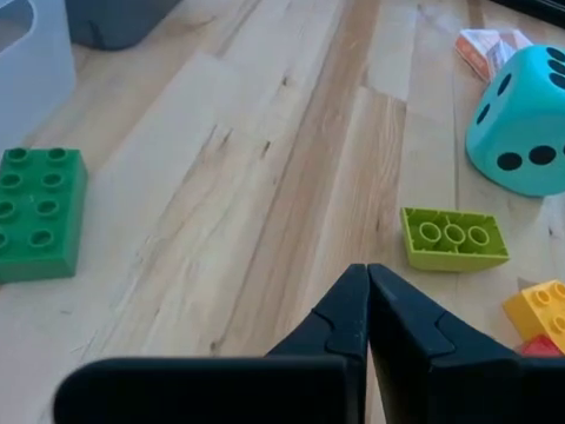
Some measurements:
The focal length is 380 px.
Which side of the green brick at (28, 246), left or right in the camera view, faces away from the yellow brick at (543, 312)?
left
Suppose a coordinate system puts the green brick at (28, 246) at a lower x than the yellow brick at (543, 312). Toward which image side, left or right, does x increase?
right
